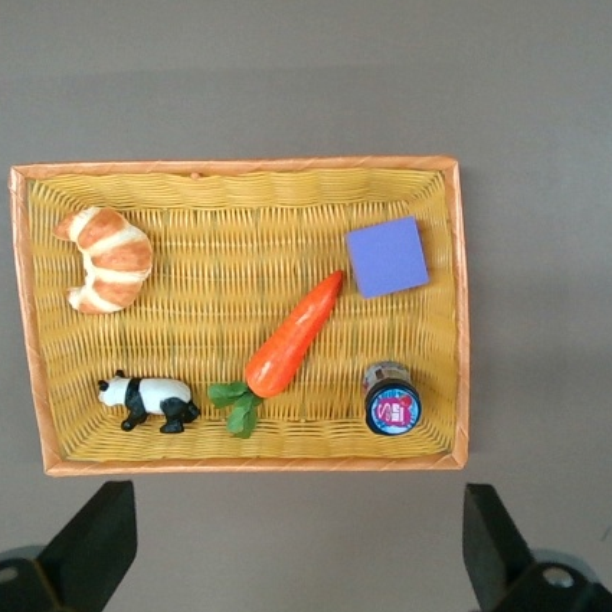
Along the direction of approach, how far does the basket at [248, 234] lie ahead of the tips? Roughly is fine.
0.39 m
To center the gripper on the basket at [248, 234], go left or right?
left
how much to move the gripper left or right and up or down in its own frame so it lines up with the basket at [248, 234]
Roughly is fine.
0.07 m left and 0.10 m up
